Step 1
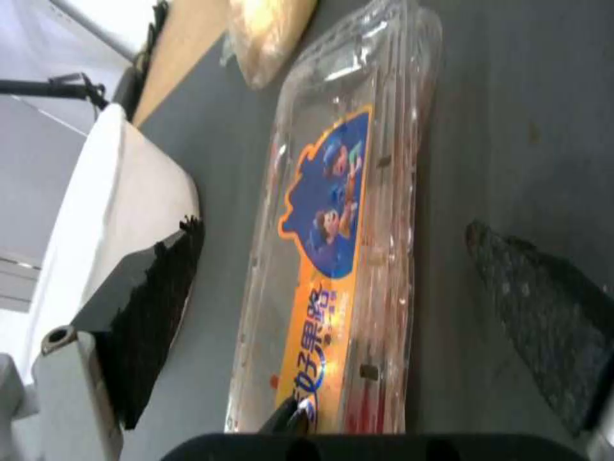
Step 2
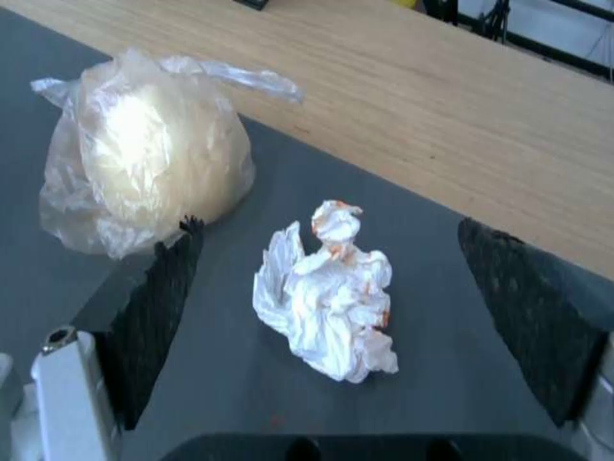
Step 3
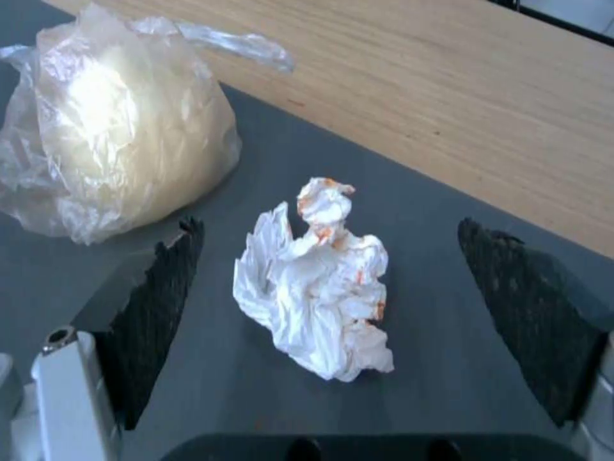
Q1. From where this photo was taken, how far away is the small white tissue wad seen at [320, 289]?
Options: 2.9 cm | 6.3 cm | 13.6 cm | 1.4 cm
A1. 13.6 cm

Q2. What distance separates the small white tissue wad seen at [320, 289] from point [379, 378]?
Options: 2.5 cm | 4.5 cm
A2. 4.5 cm

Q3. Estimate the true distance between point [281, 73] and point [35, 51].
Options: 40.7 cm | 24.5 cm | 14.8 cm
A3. 14.8 cm

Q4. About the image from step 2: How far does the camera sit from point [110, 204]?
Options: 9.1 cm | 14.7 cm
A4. 14.7 cm

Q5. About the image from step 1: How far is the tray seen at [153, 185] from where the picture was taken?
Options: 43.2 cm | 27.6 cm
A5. 27.6 cm

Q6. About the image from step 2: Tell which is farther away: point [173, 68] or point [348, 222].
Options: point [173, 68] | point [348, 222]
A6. point [173, 68]

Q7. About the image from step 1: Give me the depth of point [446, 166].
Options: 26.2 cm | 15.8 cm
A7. 15.8 cm

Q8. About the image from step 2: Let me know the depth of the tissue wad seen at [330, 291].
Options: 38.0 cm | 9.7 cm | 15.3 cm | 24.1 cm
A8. 15.3 cm

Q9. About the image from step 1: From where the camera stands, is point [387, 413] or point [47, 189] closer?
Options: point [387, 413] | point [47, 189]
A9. point [387, 413]

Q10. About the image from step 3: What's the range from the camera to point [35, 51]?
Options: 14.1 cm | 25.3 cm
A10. 14.1 cm

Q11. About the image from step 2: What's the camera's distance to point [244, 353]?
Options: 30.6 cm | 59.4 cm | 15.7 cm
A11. 15.7 cm

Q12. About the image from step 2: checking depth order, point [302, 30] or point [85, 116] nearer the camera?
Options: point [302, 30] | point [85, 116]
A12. point [85, 116]

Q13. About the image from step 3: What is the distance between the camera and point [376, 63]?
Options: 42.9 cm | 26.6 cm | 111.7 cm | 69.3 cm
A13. 26.6 cm

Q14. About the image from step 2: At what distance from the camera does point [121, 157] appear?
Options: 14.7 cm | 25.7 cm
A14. 14.7 cm

